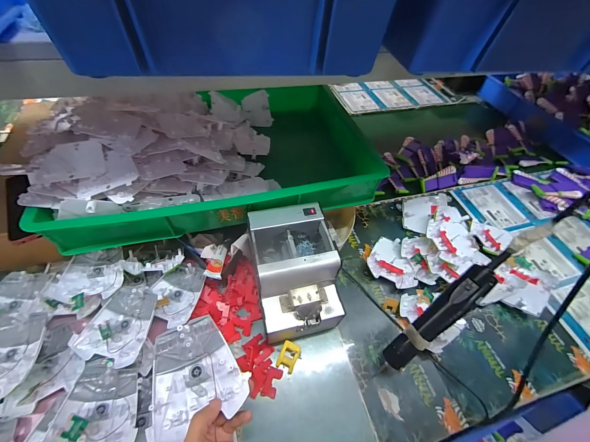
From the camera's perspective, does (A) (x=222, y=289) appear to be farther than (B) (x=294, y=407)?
Yes

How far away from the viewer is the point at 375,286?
0.514 metres

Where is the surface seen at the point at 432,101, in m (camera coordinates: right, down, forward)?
(0.519, -0.453, 0.971)

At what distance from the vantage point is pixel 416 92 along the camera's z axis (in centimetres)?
102.9

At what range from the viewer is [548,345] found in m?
0.468

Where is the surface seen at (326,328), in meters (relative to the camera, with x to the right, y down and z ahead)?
(0.056, 0.188, 0.450)

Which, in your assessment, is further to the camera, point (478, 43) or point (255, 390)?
point (255, 390)

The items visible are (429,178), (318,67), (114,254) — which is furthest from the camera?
(429,178)

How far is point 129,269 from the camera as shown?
1.461 feet

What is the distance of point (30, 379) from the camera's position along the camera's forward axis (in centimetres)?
36.9

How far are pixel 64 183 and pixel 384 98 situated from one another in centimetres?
100.2

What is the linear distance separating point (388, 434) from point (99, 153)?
0.579 meters

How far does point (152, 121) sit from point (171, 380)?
1.254 feet

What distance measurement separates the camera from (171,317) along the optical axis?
1.404 ft

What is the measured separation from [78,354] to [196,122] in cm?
41.1

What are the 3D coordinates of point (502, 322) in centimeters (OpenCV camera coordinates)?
(39.1, 19.2, 48.4)

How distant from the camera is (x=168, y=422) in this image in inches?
10.47

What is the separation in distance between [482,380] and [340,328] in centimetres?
24.2

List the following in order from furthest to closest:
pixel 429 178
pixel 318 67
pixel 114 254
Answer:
pixel 429 178, pixel 114 254, pixel 318 67

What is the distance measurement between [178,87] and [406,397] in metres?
0.694

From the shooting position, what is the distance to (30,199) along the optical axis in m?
0.356

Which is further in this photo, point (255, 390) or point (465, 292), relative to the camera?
point (255, 390)

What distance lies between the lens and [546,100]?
805 millimetres
